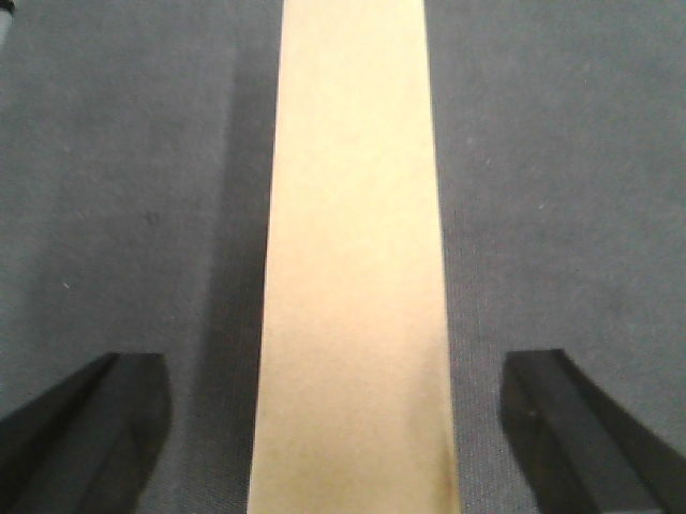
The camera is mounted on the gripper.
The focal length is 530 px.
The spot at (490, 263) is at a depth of 312mm.
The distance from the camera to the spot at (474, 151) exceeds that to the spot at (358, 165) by 174mm.
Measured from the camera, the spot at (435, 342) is 145mm away.
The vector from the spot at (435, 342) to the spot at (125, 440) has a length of 86mm.
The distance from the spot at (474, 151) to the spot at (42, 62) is 285mm.
